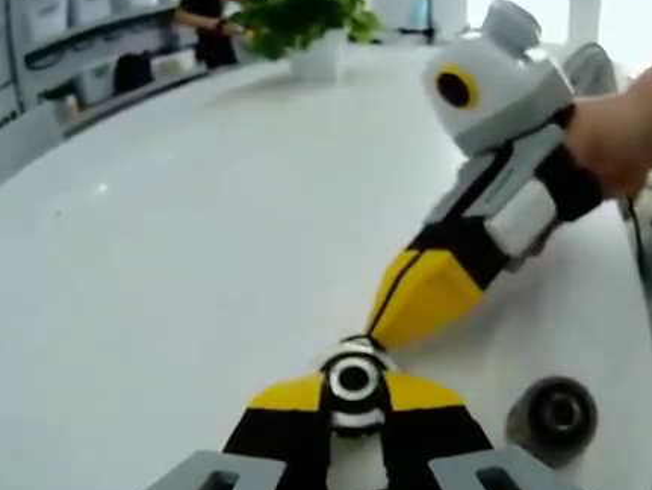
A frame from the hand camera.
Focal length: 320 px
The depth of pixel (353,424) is 4 in.
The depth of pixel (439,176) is 11 in.
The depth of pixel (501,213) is 5 in.
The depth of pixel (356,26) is 24 in.
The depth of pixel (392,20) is 157 in.
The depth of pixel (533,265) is 7 in.
